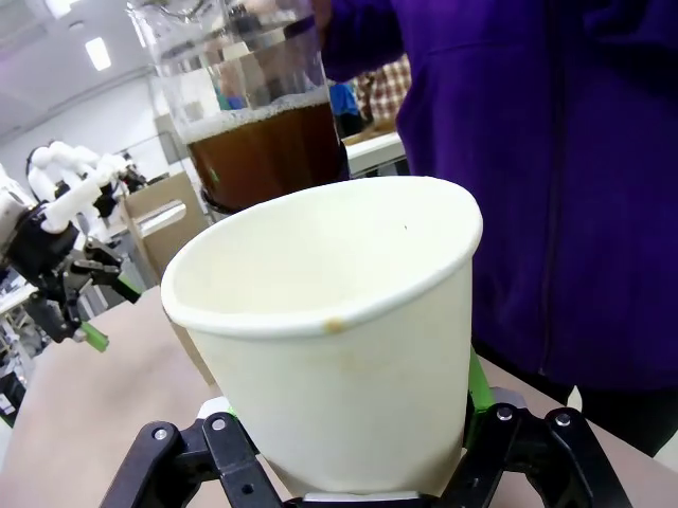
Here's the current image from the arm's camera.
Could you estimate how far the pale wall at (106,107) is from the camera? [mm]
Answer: 4743
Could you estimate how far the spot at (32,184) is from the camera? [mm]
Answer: 1520
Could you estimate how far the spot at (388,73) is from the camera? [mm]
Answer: 2139
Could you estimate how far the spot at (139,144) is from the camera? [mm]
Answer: 5089
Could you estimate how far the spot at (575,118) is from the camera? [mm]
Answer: 184
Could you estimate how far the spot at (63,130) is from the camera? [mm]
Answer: 4490
